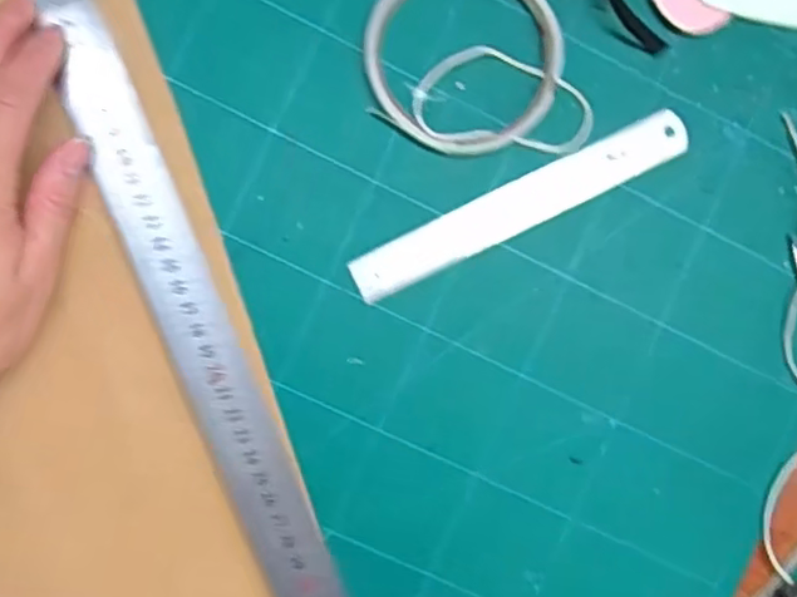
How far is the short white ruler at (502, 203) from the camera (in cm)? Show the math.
Edges: (355, 284), (684, 126)
Real size ≈ 16.8 cm
Size in pixels = √((684 − 355)² + (284 − 126)²) = 365 px
Focal length ≈ 770 px
Depth = focal length × real size / size in pixels = 770 × 16.8 / 365 = 35.4 cm
